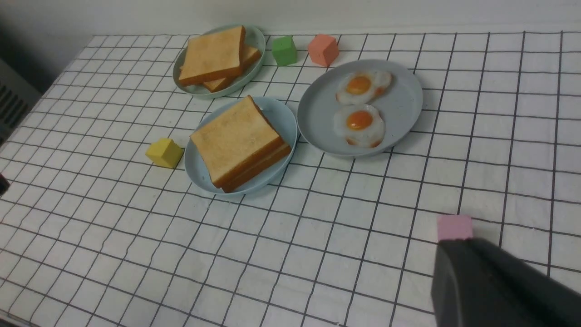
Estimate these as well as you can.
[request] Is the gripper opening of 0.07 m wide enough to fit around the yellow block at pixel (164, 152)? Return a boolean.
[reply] true
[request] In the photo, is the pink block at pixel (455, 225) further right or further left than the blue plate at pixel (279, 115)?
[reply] right
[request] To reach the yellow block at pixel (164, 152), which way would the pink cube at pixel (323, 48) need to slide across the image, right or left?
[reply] left
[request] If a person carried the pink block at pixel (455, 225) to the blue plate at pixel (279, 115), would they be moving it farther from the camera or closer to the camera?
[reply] farther
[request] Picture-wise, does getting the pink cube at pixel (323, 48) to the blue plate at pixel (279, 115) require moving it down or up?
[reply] down
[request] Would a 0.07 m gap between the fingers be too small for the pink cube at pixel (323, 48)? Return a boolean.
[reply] false
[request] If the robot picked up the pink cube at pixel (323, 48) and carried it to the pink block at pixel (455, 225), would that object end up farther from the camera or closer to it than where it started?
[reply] closer
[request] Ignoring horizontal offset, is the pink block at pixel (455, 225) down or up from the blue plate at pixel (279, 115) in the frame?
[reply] down
